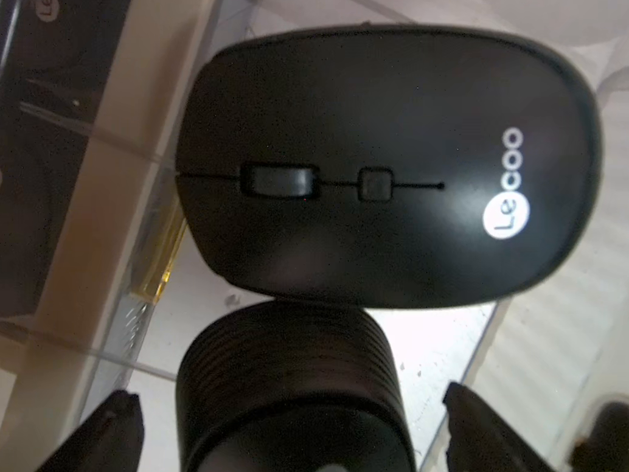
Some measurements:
Input: How far above or below the gripper's pointing line is the black mouse in the wrist camera image?
1. 5 centimeters up
2. 5 centimeters down
Output: 1
Input: Looking at the gripper, is the black mouse off to its left or its right?
1. right
2. left
Output: 1
Input: Tell me the distance from the viewpoint to the black mouse.
1. 2 centimeters
2. 9 centimeters
3. 4 centimeters
4. 1 centimeter
Output: 2
